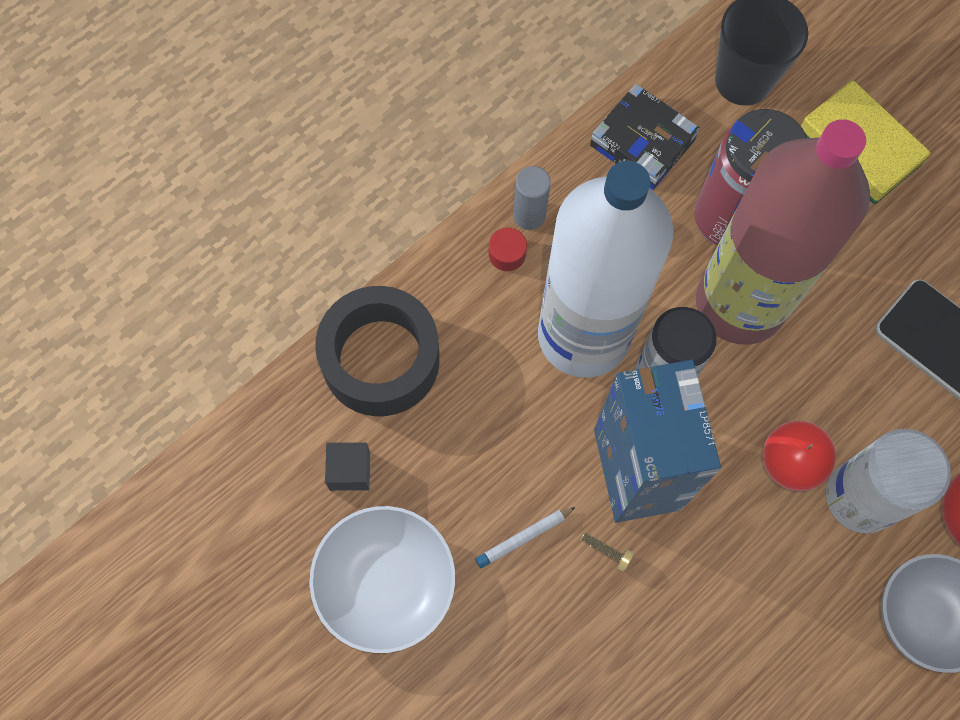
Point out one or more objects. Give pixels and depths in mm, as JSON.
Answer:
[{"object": "sponge", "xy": [883, 133], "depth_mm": 1106}, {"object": "box", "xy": [644, 134], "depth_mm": 1102}]

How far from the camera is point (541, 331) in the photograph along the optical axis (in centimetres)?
103.3

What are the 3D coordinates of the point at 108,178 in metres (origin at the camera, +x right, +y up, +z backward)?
(-0.639, 0.312, -1.948)

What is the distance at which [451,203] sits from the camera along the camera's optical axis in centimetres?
193.9

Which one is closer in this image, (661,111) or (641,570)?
(641,570)

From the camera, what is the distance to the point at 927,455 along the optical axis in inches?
35.73

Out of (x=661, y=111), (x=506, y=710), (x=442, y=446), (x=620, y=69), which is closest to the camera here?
(x=506, y=710)

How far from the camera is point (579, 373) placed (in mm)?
1043

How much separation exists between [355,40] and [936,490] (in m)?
1.450

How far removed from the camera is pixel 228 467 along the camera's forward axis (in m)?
1.024

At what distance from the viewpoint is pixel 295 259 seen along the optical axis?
1904mm

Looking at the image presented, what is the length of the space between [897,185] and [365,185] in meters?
1.039

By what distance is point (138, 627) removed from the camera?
97.9cm

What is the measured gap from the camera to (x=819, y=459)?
97.4cm

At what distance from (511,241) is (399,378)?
0.178m

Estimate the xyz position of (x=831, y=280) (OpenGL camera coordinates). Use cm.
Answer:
(33.7, 7.6, -108.6)

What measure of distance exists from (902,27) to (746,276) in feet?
1.393

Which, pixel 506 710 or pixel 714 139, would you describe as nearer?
pixel 506 710
